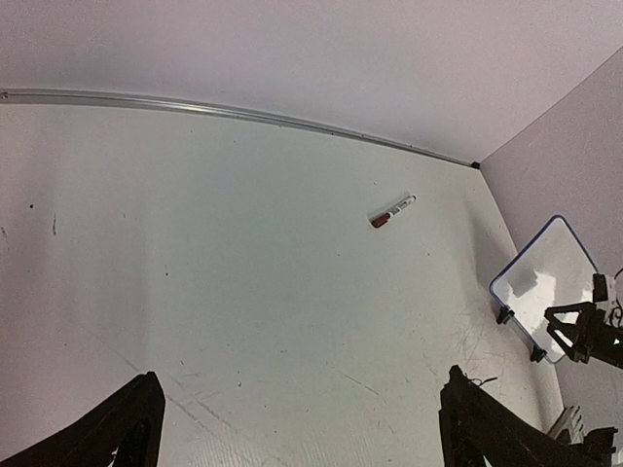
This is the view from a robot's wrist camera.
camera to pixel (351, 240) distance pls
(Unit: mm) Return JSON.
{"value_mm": 481}

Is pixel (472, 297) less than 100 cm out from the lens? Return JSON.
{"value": true}

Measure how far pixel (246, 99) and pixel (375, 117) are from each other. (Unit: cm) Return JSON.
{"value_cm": 25.7}

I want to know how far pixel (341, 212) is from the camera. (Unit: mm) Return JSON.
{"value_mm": 497}

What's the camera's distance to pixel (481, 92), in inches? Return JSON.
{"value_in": 23.5}

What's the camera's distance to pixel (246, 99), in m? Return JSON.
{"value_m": 0.510}

